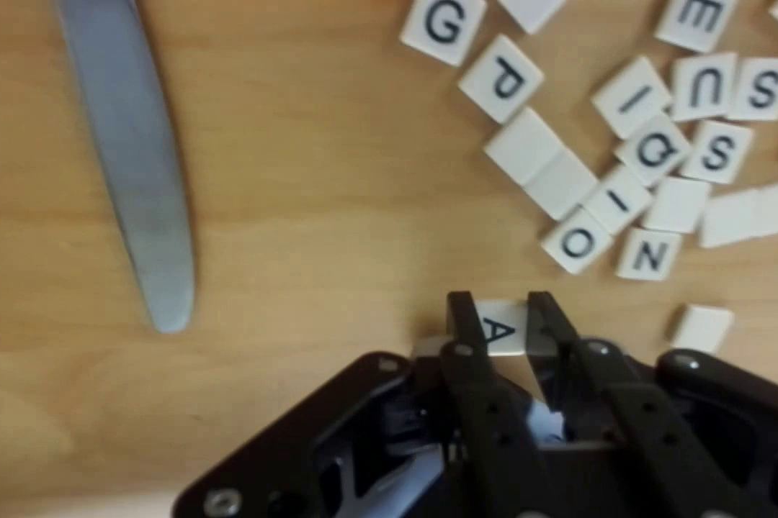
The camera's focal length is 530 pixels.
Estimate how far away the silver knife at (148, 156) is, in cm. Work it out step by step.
Real size: about 2.4 cm
Endpoints: (102, 170), (178, 148)
Size in the image = sqrt((178 - 102)^2 + (170 - 148)^2) = 79 px
Distance from the camera = focal length * real size / size in the image = 530 * 2.4 / 79 = 16.1 cm
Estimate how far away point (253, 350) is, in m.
0.194
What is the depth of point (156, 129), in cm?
15.2
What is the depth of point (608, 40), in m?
0.154
